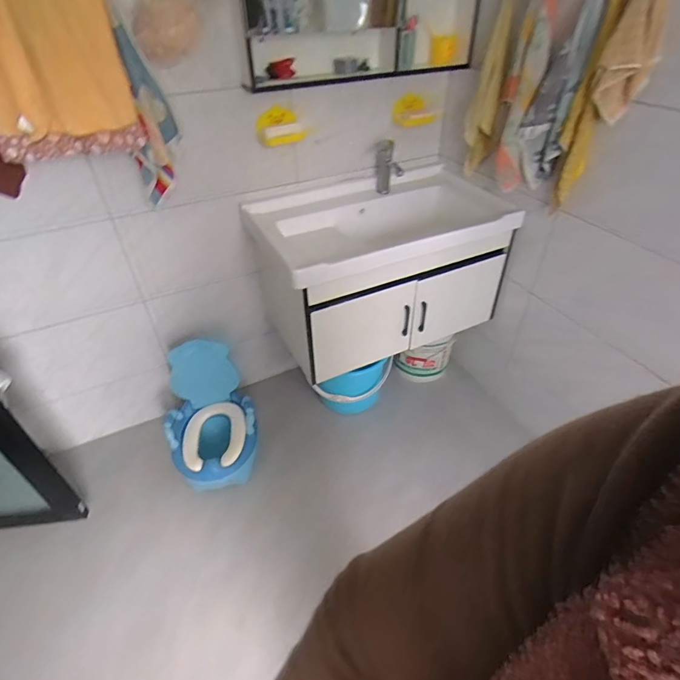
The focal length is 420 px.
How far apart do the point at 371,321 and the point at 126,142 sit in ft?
2.68

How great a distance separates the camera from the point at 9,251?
1263 millimetres

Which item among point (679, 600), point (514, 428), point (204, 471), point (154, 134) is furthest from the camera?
point (514, 428)

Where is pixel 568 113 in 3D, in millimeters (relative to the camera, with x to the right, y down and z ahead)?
(586, -581, 1086)

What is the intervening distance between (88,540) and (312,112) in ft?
5.17

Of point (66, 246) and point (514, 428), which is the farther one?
point (514, 428)

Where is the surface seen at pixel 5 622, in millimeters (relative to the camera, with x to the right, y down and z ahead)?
(-941, 794, 1194)

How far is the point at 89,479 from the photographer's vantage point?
150.6 cm

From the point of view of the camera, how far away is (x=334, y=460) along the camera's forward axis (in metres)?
1.72

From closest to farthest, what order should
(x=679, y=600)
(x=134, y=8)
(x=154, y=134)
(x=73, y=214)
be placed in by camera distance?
(x=679, y=600) < (x=134, y=8) < (x=154, y=134) < (x=73, y=214)

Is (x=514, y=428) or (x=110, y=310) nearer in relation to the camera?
(x=110, y=310)

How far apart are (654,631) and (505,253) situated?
1461 mm

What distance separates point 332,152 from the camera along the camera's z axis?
1.53 m

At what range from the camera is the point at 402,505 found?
1.66m

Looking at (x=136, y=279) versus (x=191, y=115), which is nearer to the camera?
(x=191, y=115)

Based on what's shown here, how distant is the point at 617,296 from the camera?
1.16m

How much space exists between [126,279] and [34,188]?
357 mm

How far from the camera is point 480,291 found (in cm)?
152.1

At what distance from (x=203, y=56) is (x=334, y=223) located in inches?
26.83

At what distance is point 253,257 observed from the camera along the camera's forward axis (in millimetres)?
1575

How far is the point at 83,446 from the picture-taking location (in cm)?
157.6

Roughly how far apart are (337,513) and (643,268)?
1.27 m

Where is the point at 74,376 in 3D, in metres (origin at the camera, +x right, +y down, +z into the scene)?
(-0.972, 0.132, 1.551)
